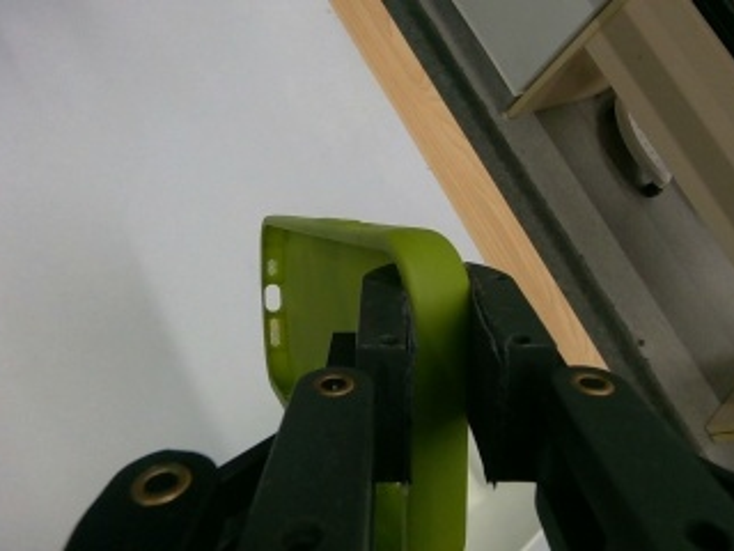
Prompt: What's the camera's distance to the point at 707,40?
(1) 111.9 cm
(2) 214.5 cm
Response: (1) 111.9 cm

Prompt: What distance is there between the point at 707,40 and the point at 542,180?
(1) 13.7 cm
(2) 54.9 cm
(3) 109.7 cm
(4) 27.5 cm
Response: (2) 54.9 cm

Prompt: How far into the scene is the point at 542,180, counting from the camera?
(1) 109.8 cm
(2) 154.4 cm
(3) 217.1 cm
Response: (2) 154.4 cm

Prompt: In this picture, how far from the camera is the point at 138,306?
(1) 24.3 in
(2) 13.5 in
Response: (2) 13.5 in

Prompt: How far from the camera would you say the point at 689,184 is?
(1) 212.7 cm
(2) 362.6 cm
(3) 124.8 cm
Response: (3) 124.8 cm

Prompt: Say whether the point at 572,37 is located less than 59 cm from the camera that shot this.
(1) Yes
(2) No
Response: (2) No

